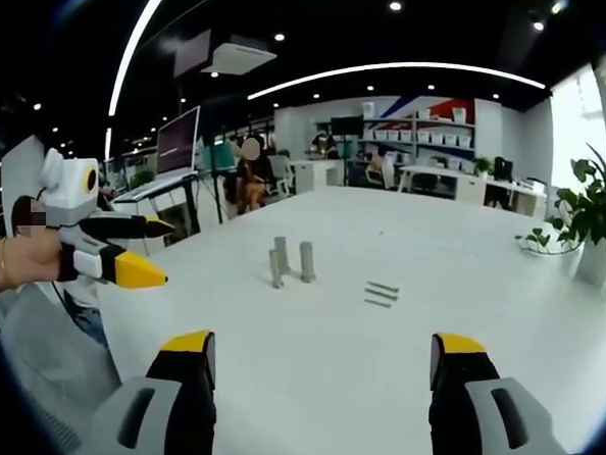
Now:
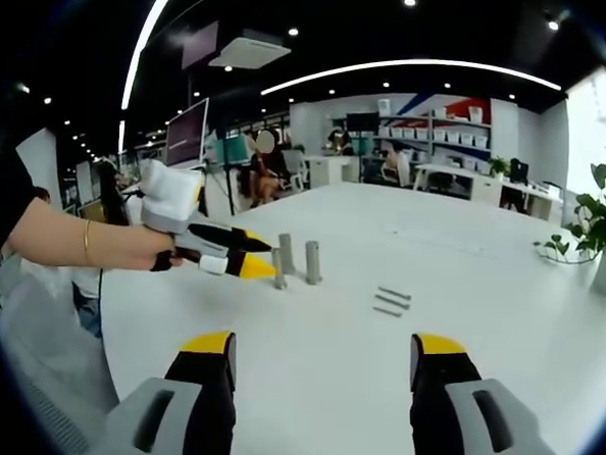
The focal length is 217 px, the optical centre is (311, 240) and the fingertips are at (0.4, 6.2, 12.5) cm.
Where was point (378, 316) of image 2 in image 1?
[368, 308]
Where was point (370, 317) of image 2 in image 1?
[361, 311]
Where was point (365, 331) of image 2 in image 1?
[358, 321]
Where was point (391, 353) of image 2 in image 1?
[382, 345]
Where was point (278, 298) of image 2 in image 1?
[275, 296]
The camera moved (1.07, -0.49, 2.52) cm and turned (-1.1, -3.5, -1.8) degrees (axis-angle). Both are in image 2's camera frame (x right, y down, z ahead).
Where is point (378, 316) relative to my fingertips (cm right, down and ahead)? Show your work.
Match in image 1: (368, 308)
Lens distortion: small
Without the rotation = (368, 308) rotated by (1.1, 3.5, 1.8) degrees = (380, 307)
Disparity in y = 307 - 316 = -9 px, too small to triangulate
Depth by eye: about 25.1 cm
Right of the camera: about 8.3 cm
Down from the camera: about 9.5 cm
From the fingertips = (right, down, depth) - fingertips = (8.3, 9.5, 25.1) - (0.4, 6.2, 12.5) = (7.9, 3.3, 12.6) cm
Is that point where the fingertips would close? no
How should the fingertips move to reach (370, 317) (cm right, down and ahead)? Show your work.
Match in image 1: (361, 311)
Lens distortion: too large to triangulate
Depth by eye: about 25.0 cm
Right of the camera: about 7.3 cm
Down from the camera: about 9.6 cm
From the fingertips = (right, down, depth) - fingertips = (7.3, 9.6, 25.0) - (0.4, 6.2, 12.5) = (6.9, 3.4, 12.5) cm
Is that point where the fingertips would close? no
